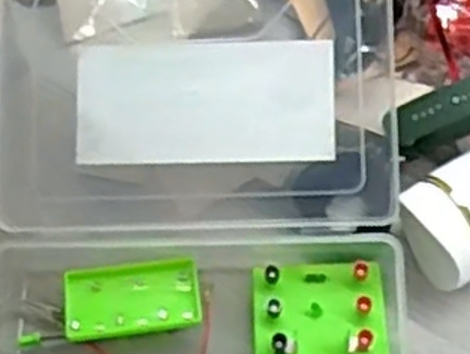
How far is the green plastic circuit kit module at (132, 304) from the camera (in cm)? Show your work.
Opposite edges: (62, 307), (200, 292)
Physical size ≈ 7.9 cm
Size in the image = √((200 - 62)² + (307 - 292)²) = 139 px
Focal length ≈ 920 px
Depth = focal length × physical size / size in the image = 920 × 7.9 / 139 = 52.3 cm
